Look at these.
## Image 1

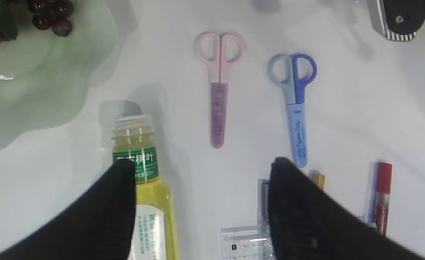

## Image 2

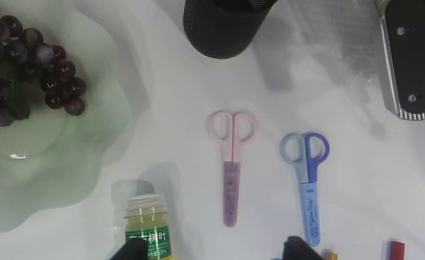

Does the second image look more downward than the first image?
no
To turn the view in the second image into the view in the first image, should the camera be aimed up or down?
down
